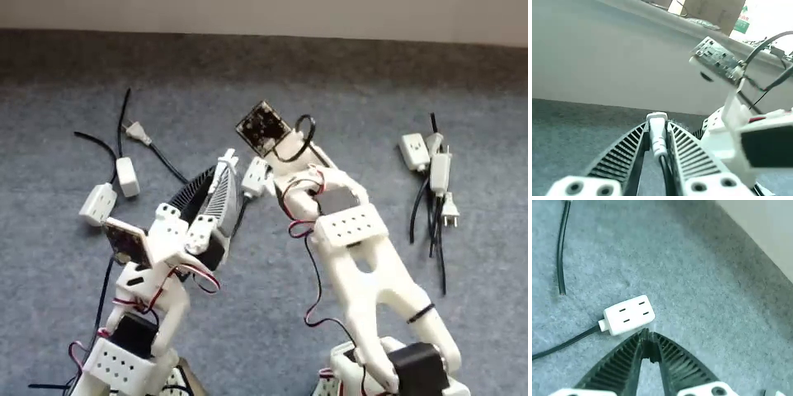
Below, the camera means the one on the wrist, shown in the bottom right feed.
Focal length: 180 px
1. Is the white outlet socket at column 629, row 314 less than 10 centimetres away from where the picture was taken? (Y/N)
N.
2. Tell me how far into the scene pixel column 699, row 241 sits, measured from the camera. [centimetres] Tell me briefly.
The z-distance from the camera to pixel column 699, row 241 is 28.8 centimetres.
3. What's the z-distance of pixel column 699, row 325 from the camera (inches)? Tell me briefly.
The camera is separated from pixel column 699, row 325 by 9.6 inches.
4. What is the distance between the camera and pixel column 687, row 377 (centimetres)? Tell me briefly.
The distance from the camera to pixel column 687, row 377 is 8.4 centimetres.
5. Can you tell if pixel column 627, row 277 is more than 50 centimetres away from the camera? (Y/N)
N.
